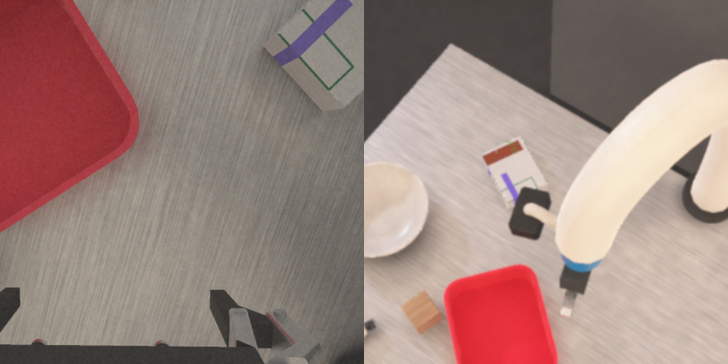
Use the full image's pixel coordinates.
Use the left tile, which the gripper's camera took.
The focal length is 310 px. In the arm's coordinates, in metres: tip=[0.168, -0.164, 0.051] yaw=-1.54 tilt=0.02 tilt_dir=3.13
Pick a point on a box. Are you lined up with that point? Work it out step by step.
Box: at (331, 49)
Going straight down, the gripper lands at: (126, 225)
Error right in the picture ≈ 0.143 m
Error up in the picture ≈ 0.135 m
Picture right, in the arm's axes = (cos(yaw), sin(yaw)) = (cos(-1.54), sin(-1.54)) = (0.031, -1.000)
Picture up, in the arm's axes = (-sin(yaw), cos(yaw)) = (1.000, 0.031)
Move = error right × picture right + error up × picture up = 0.143 × (0.031, -1.000) + 0.135 × (1.000, 0.031) = (0.139, -0.139) m
Target = tip + move = (0.168, -0.164) + (0.139, -0.139) = (0.307, -0.303) m
Distance to move = √(0.139² + (-0.139)²) = 0.197 m
Lined up (within 0.02 m)? 0.197 ≥ 0.02, so no
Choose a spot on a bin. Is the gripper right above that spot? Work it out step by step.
Bin: at (0, 114)
Going straight down, the gripper lands at: (126, 225)
Error right in the picture ≈ -0.101 m
Error up in the picture ≈ 0.090 m
Picture right, in the arm's axes = (cos(yaw), sin(yaw)) = (cos(-1.54), sin(-1.54)) = (0.031, -1.000)
Picture up, in the arm's axes = (-sin(yaw), cos(yaw)) = (1.000, 0.031)
Move = error right × picture right + error up × picture up = -0.101 × (0.031, -1.000) + 0.090 × (1.000, 0.031) = (0.087, 0.104) m
Target = tip + move = (0.168, -0.164) + (0.087, 0.104) = (0.255, -0.060) m
Distance to move = √(0.087² + 0.104²) = 0.136 m
Lined up (within 0.02 m)? 0.136 ≥ 0.02, so no
